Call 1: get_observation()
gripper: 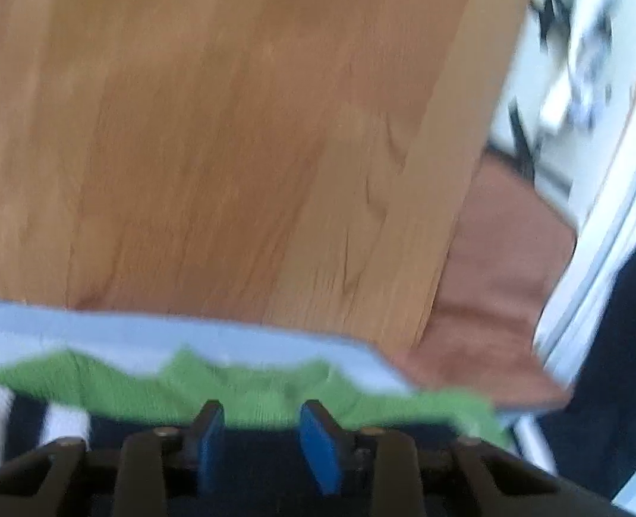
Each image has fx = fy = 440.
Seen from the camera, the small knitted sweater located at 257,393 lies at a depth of 11 in.
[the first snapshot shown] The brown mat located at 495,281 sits 21 in from the camera.
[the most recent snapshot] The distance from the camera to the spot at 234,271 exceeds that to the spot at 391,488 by 12 in.
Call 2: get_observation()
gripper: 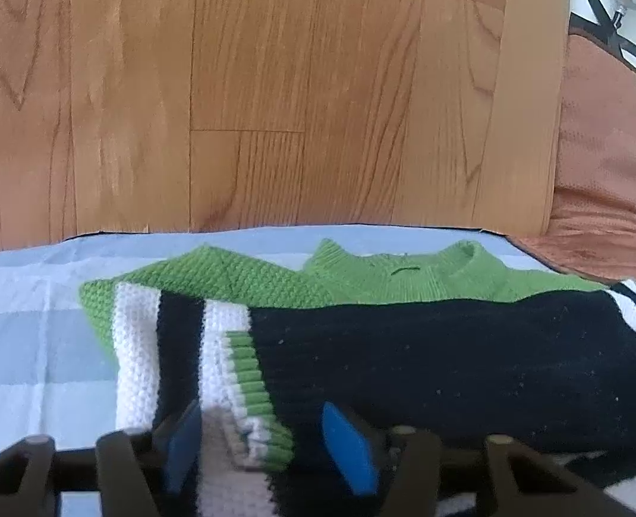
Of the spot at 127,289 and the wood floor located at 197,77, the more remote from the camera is the wood floor located at 197,77.
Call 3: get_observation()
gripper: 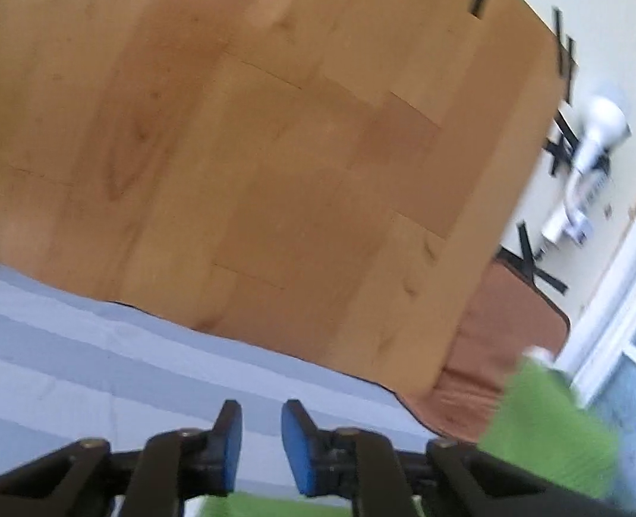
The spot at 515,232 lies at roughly 24 in from the camera.
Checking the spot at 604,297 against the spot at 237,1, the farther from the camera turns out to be the spot at 604,297.
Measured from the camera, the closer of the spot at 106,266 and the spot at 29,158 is the spot at 29,158.
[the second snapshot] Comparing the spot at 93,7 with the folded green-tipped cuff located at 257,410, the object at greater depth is the spot at 93,7.
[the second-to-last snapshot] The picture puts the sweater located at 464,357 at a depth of 7 in.
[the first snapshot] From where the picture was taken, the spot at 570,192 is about 23 in away.
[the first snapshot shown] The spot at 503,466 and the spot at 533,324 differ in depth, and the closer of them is the spot at 503,466.
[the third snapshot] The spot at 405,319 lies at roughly 23 in from the camera.
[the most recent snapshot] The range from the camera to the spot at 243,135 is 17 in.
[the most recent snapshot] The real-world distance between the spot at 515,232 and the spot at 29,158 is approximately 25 in.
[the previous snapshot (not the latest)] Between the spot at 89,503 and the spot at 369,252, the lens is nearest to the spot at 89,503.
